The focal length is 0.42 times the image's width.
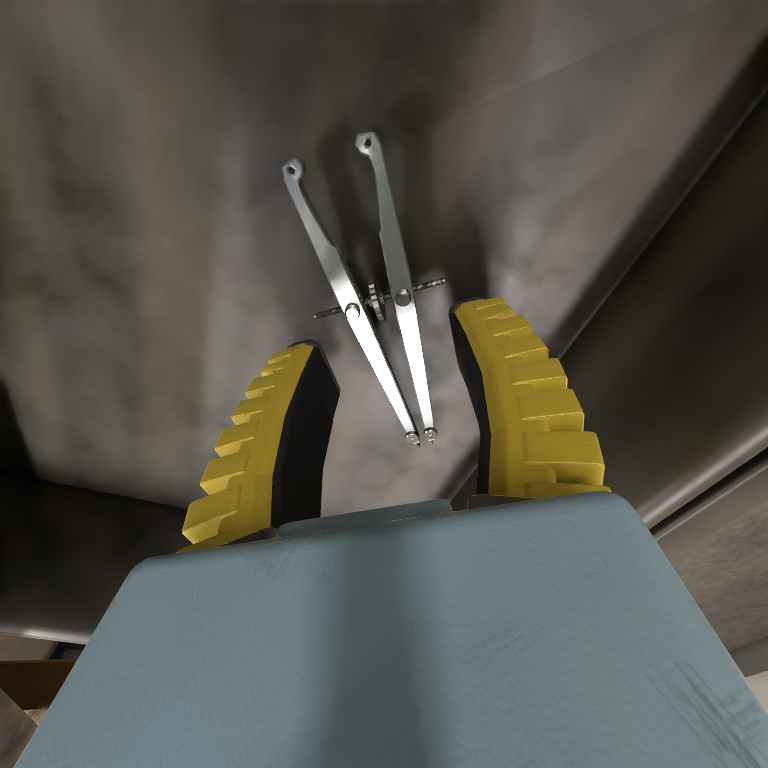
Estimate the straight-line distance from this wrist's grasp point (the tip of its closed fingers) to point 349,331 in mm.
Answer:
31

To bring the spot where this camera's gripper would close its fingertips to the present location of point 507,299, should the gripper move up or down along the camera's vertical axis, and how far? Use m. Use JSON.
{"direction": "up", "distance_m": 0.026}

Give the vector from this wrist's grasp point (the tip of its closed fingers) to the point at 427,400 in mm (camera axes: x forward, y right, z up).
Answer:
(33, 19, -19)

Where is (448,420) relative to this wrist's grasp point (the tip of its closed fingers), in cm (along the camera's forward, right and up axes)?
(5.2, 3.3, -3.1)

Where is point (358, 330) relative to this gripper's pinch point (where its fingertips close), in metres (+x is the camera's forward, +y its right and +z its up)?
(0.007, -0.013, 0.012)

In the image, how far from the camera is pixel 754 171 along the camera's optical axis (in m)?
0.11

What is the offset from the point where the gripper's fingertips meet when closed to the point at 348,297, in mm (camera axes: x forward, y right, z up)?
(-2, -17, 24)

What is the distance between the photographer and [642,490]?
111mm

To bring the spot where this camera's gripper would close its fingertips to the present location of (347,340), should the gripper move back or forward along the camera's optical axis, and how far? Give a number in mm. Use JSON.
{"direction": "forward", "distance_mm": 23}

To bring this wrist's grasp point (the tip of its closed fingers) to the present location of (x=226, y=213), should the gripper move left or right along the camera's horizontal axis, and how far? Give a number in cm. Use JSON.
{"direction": "left", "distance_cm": 6.2}

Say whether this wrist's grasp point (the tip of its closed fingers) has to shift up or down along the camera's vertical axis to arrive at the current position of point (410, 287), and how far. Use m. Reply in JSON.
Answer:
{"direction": "up", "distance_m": 0.027}

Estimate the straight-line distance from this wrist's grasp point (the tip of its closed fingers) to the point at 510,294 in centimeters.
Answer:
5.9

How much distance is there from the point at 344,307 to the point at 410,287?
0.091 feet

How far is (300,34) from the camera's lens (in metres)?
0.10

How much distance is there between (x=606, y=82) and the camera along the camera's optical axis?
4.27 inches

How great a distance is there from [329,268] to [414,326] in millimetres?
42

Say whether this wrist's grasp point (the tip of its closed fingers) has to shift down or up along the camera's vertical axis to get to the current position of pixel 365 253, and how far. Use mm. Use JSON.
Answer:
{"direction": "up", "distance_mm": 42}

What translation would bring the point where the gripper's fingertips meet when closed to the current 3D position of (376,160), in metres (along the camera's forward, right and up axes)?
(-0.032, -0.005, 0.059)

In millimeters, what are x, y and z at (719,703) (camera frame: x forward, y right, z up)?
(29, 28, -27)

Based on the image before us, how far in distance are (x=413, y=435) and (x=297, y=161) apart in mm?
130
